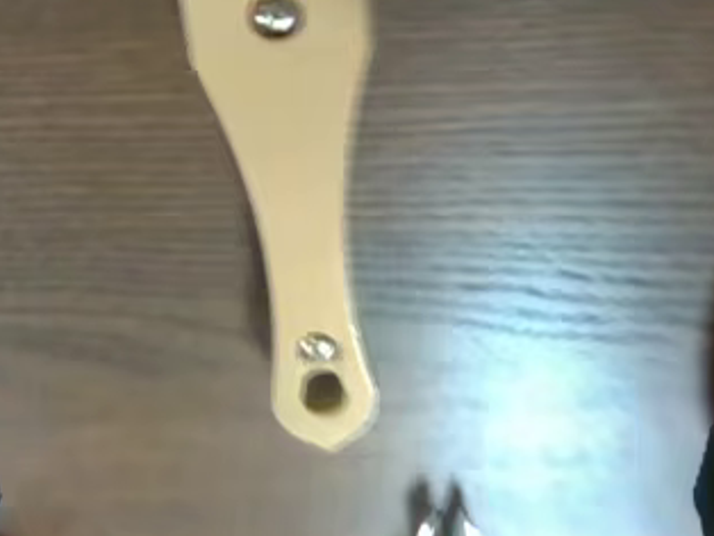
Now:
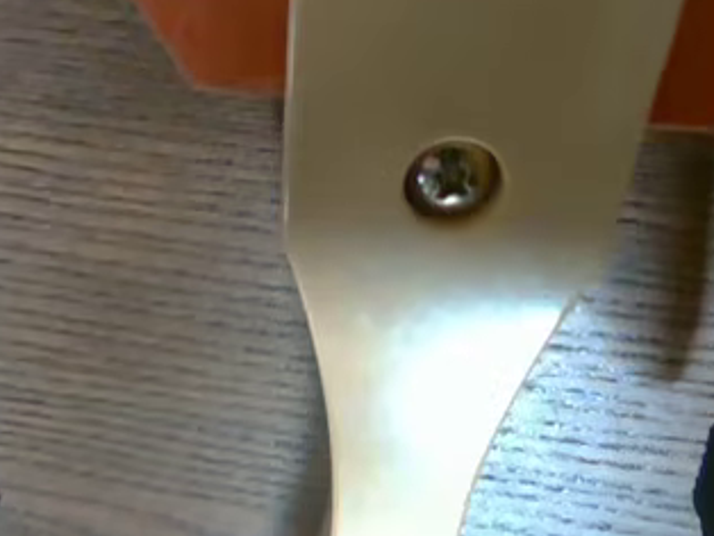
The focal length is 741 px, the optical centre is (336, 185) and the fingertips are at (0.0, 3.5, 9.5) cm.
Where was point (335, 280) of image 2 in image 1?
[229, 89]
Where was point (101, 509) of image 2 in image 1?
[129, 320]
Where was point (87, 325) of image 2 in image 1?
[99, 175]
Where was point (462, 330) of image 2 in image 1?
[304, 101]
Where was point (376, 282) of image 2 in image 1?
[250, 79]
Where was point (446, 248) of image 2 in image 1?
[286, 56]
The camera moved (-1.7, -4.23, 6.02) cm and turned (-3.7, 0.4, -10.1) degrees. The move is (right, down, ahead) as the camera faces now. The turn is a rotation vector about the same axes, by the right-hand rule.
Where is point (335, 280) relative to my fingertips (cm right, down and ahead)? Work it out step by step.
Match in image 1: (229, 89)
Lens distortion: small
With the camera's turn undone = (229, 89) rotated by (3.7, -0.4, 10.1) degrees = (245, 22)
Parallax in y = 22 - 280 = -258 px
Pixels from centre = 22 - 185 = -163 px
Depth = (focal length × move down - pixels from centre × move ahead) / parallax = (741 × (-4.23) - (-163) × 6.02) / (-258) = (-3134.43 - (-981.26)) / (-258) = -2153.17 / (-258) = 8.3 cm
Right of the camera = (x - centre x) × depth / focal length = (335 - 336) × 8.3 / 741 = 0.0 cm
Down from the camera = (y - centre y) × depth / focal length = (280 - 185) × 8.3 / 741 = 1.1 cm
Offset = (right, down, depth) - fingertips = (0.0, 1.1, 8.3) - (0.0, 3.5, 9.5) = (0.0, -2.4, -1.2) cm
Would the fingertips close on that exact spot? no
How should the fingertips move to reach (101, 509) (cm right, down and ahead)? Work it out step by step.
Match in image 1: (129, 320)
Lens distortion: small
With the camera's turn undone = (129, 320) rotated by (3.7, -0.4, 10.1) degrees = (109, 233)
Parallax in y = 233 - 509 = -276 px
Pixels from centre = 233 - 185 = 48 px
Depth = (focal length × move down - pixels from centre × move ahead) / parallax = (741 × (-4.23) - 48 × 6.02) / (-276) = (-3134.43 - 288.96) / (-276) = -3423.39 / (-276) = 12.4 cm
Right of the camera = (x - centre x) × depth / focal length = (101 - 336) × 12.4 / 741 = -3.9 cm
Down from the camera = (y - centre y) × depth / focal length = (509 - 185) × 12.4 / 741 = 5.4 cm
Offset = (right, down, depth) - fingertips = (-3.9, 5.4, 12.4) - (0.0, 3.5, 9.5) = (-3.9, 1.9, 2.9) cm
Would the fingertips close on that exact spot? no
